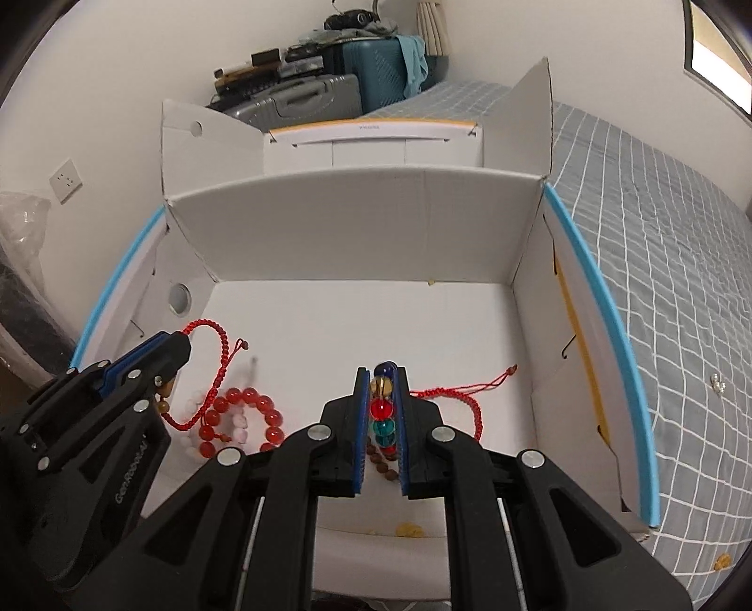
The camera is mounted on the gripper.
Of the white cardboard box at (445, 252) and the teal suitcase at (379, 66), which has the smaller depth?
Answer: Looks like the white cardboard box.
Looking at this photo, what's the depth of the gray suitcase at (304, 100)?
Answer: Roughly 61.7 centimetres from the viewpoint.
